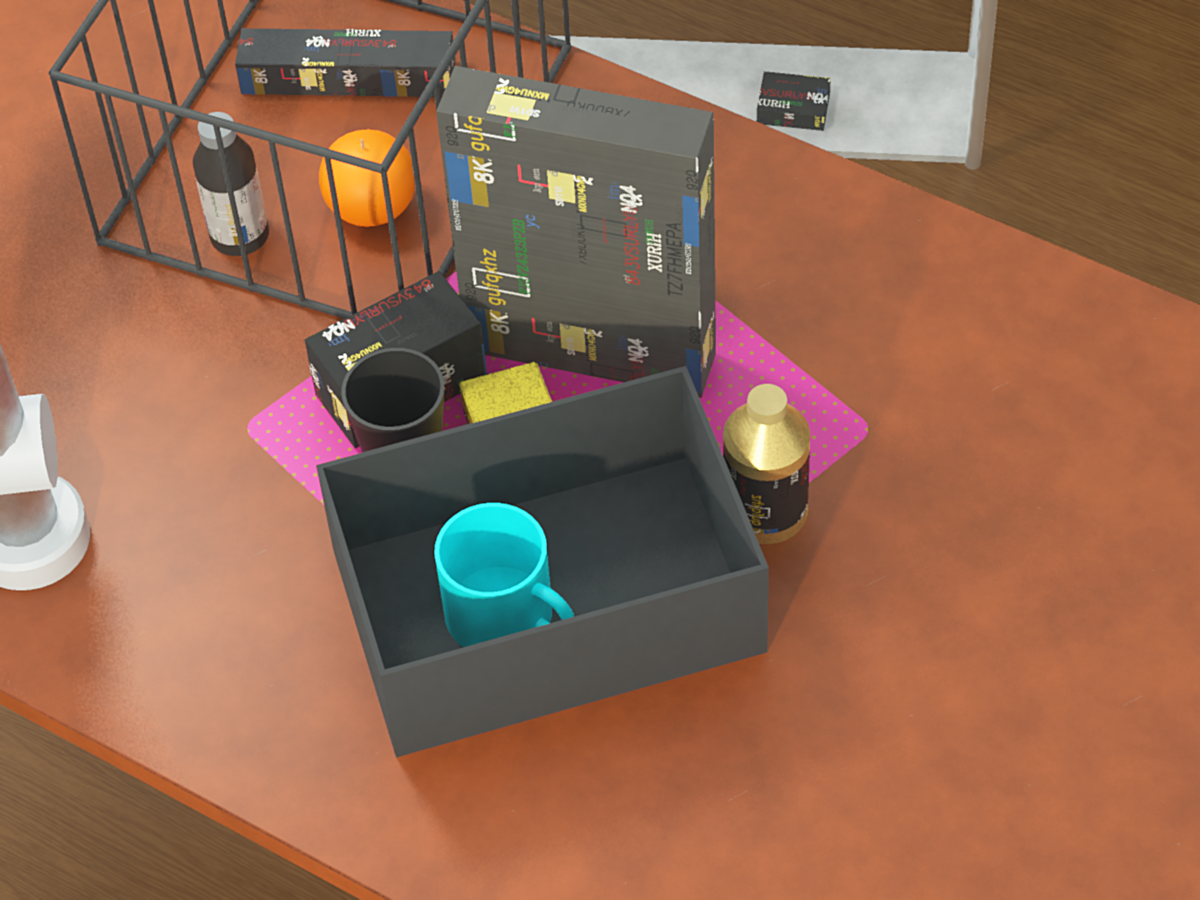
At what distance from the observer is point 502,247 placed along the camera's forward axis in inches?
90.44

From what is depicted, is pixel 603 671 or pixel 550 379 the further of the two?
pixel 550 379

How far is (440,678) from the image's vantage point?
212.9 cm

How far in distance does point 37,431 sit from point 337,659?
0.960 ft

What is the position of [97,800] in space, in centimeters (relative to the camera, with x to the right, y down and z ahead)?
(-56.9, 39.7, 325.7)

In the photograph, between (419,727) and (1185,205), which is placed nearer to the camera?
(419,727)

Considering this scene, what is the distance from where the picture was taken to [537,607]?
2.217 metres

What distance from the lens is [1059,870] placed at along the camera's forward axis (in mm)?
2122

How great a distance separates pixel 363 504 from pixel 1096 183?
5.676 feet

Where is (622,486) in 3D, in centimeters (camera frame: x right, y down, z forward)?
(1.8, 3.0, 233.6)

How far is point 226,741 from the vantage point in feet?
7.264

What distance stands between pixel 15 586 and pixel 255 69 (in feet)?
1.826

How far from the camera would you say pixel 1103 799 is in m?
2.155

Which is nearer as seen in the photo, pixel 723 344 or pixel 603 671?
pixel 603 671

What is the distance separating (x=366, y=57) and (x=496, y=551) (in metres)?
0.542

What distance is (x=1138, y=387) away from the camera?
7.801ft

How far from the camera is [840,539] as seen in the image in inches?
90.59
